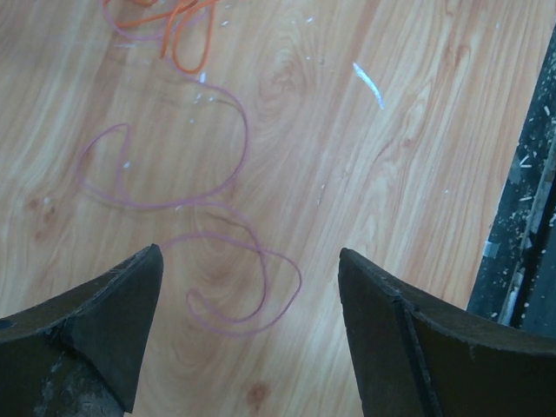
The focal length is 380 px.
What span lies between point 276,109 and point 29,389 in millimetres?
205

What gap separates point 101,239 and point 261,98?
13.1 centimetres

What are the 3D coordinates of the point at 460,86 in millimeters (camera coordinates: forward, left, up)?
(258, -121, 81)

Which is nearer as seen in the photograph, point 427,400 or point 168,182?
point 427,400

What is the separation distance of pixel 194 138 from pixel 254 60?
62 millimetres

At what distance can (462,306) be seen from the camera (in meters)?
0.25

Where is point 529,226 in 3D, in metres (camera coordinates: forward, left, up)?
(0.273, -0.175, -0.012)

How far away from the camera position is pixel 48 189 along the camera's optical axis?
0.699 feet

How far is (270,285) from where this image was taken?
0.23 m

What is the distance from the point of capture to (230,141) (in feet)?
0.76

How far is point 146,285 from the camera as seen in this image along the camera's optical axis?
123 millimetres

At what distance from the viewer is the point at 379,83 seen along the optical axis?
249 mm

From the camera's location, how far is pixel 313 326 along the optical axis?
23.8 centimetres

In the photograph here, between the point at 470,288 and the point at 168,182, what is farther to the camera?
the point at 470,288

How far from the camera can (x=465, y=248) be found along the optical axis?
25.6cm

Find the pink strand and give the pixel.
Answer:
(174,205)

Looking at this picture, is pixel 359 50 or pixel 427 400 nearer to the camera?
pixel 427 400

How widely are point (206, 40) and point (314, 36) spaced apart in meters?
0.07
